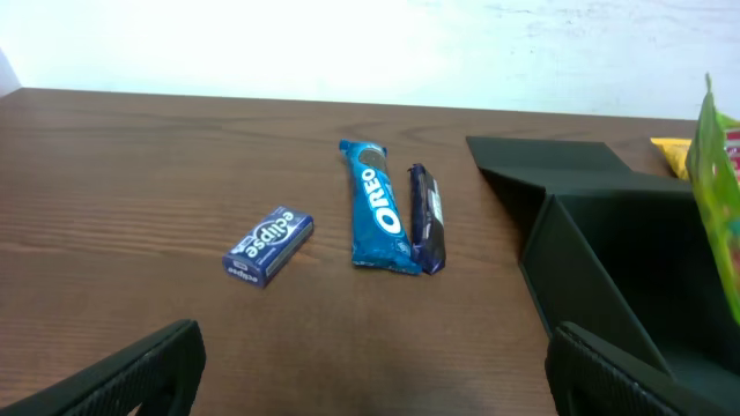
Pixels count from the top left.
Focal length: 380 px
**Is 10 centimeters more than the distance from the fingertips to the small blue Eclipse gum packet seen at [260, 254]? Write 1 for yes and 0 for no.**
0

**Along the line the hand is pointing, how far ahead of the fingertips does the blue Oreo packet seen at [382, 247] lie?**
18.5 centimeters along the approach axis.

**Is the blue Oreo packet seen at [382, 247] on the gripper's line, within 4 centimeters? Write 1 for yes and 0 for no.**
0

